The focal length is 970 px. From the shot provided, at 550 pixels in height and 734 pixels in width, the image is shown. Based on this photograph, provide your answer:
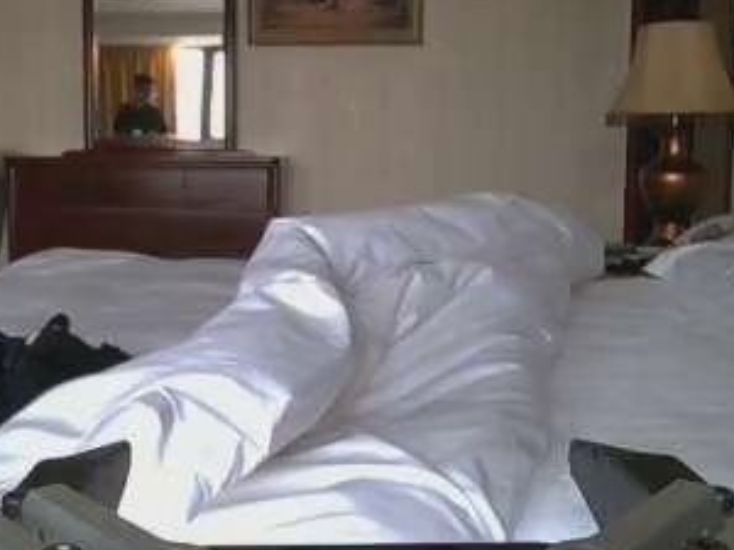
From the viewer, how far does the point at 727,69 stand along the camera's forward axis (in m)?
3.336

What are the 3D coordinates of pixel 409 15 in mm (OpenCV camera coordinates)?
(190, -1184, 4387)

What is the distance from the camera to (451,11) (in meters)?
4.396

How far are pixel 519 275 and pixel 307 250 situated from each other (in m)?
0.469

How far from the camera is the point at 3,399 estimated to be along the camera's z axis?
105.7 cm

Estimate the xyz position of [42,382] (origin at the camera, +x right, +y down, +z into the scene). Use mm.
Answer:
(-368, 122, 1074)

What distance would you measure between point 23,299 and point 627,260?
1.763 meters

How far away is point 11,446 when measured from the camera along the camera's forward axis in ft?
2.295

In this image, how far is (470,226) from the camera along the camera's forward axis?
4.414 ft

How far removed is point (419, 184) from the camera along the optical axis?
4.490 metres

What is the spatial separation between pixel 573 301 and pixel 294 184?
242.2cm

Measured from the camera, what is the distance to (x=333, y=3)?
436.7 cm

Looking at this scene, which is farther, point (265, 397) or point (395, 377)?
point (395, 377)

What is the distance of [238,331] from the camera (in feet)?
2.595

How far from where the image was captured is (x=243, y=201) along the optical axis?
400.9cm

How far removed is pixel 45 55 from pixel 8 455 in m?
4.036

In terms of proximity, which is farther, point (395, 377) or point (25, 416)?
point (395, 377)

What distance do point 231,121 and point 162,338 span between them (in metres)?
3.042

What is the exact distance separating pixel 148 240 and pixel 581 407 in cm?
295.9

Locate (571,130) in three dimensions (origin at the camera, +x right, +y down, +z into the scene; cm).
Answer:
(93.0, -66.5, 448.1)
